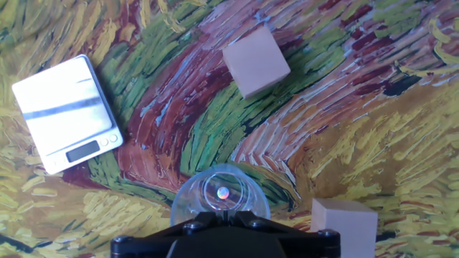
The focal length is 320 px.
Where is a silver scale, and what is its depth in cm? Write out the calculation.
Position in the image: (67, 115)
Endpoints: (48, 69), (86, 159)
Apparent size = sqrt((86 - 48)**2 + (159 - 69)**2) = 98 px
Real size ~ 12.3 cm
Distance = focal length * real size / apparent size = 320 * 12.3 / 98 = 40.2 cm
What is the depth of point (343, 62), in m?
0.42
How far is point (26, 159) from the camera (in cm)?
42.1
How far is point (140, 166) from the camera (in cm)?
42.1
